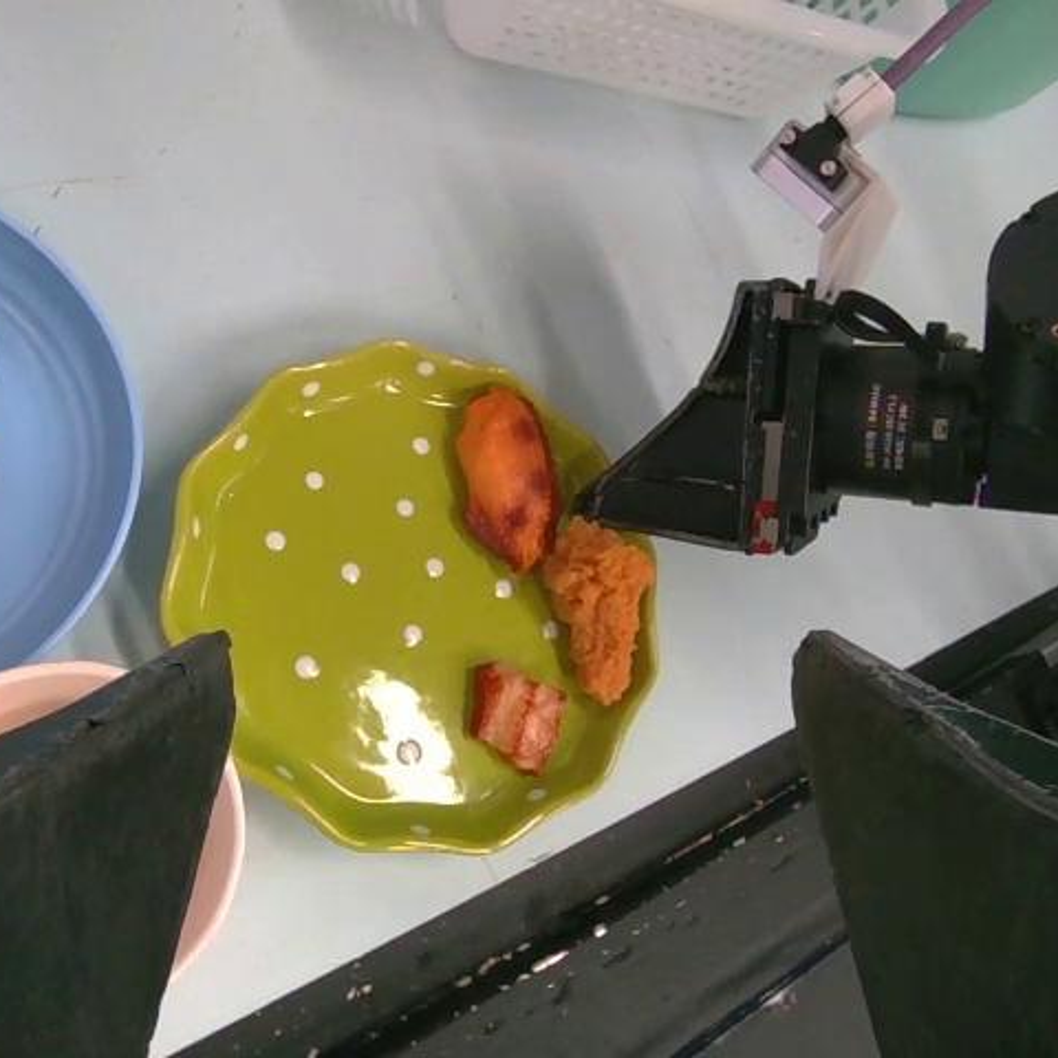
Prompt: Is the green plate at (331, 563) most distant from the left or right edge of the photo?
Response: right

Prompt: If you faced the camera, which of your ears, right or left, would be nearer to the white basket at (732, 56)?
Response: left

